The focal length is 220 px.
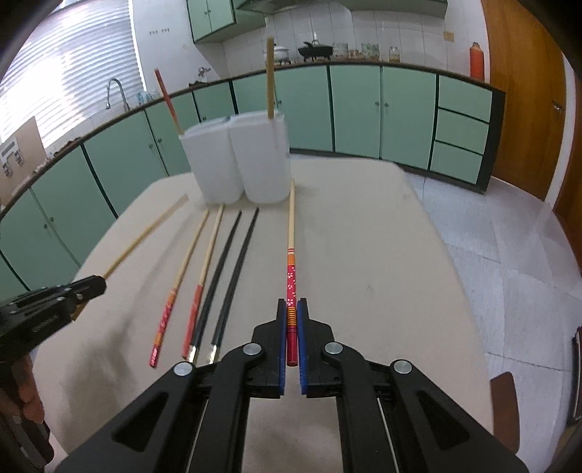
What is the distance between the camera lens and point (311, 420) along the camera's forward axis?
0.391ft

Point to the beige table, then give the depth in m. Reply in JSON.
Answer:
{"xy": [363, 255], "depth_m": 0.224}

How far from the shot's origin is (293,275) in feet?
0.48

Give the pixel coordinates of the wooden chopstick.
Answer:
(144, 233)

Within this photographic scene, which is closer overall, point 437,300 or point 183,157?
point 437,300

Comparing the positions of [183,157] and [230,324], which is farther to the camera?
[183,157]

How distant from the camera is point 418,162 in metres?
1.29

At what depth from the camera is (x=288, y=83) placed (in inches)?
53.83

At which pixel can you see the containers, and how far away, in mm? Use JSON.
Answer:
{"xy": [262, 156], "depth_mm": 266}

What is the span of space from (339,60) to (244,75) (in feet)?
2.79

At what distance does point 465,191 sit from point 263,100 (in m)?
1.73

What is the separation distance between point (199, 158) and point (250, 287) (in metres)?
0.20

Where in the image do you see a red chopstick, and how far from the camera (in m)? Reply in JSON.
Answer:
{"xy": [166, 98], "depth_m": 0.223}

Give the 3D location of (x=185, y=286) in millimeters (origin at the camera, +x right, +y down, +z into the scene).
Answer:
(-115, 42, 222)

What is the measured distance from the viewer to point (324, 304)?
0.19m

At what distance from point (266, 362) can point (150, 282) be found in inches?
8.97

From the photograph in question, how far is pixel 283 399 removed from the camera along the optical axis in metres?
0.13

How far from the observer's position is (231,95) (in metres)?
1.65

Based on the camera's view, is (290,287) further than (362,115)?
No

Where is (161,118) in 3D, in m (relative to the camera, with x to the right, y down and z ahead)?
(-0.915, -0.913, 1.182)

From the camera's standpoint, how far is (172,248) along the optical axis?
0.27 meters
